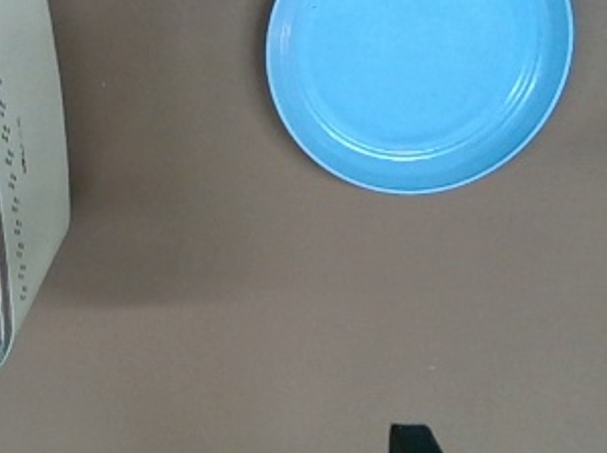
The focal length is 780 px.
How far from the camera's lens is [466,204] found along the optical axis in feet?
1.921

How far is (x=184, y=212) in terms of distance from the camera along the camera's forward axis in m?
0.568

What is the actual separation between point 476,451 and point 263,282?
23.7 cm

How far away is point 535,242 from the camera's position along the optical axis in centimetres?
60.3

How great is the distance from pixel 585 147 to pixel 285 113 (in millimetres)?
219

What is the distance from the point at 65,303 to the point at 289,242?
177 millimetres

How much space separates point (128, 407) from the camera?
2.081 ft

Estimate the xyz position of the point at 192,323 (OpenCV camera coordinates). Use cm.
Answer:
(-8.7, 7.4, 60.7)

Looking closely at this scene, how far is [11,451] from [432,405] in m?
0.347

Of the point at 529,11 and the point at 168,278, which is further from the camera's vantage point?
the point at 168,278

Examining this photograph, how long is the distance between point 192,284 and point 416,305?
17.1 centimetres

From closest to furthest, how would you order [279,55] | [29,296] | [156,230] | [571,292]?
[29,296]
[279,55]
[156,230]
[571,292]

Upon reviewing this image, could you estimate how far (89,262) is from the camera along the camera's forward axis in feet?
1.896

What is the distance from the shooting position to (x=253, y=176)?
0.561 meters

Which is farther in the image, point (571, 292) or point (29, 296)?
point (571, 292)

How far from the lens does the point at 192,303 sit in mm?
599

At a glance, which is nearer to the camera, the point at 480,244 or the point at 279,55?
the point at 279,55

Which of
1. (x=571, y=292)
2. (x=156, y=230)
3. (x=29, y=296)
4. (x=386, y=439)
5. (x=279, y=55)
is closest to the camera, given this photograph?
(x=29, y=296)

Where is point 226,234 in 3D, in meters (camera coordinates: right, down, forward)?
(-0.057, 0.005, 0.578)

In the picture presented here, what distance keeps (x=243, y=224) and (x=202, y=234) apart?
1.21 inches

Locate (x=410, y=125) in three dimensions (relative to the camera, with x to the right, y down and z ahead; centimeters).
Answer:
(7.3, -7.0, 54.7)

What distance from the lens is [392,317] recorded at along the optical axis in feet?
2.032

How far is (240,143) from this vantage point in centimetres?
55.0
